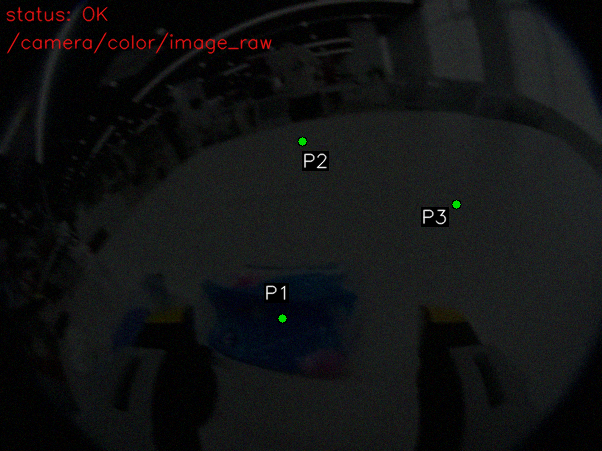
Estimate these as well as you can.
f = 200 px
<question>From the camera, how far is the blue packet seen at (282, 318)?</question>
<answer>about 14.8cm</answer>
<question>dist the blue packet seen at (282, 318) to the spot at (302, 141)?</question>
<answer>about 51.2cm</answer>
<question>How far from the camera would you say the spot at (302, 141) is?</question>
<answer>about 55.2cm</answer>
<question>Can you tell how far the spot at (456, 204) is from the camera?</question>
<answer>about 21.3cm</answer>
